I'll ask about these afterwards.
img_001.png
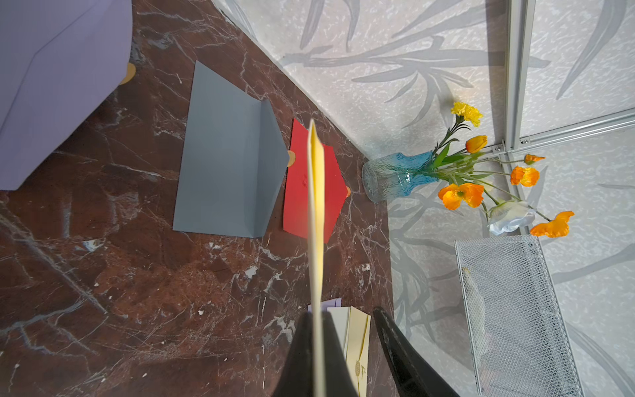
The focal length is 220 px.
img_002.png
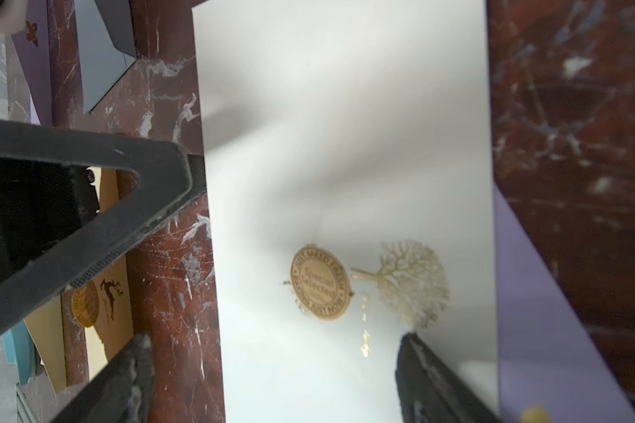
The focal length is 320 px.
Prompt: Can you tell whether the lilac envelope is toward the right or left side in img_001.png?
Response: Left.

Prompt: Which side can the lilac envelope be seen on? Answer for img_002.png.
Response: Right.

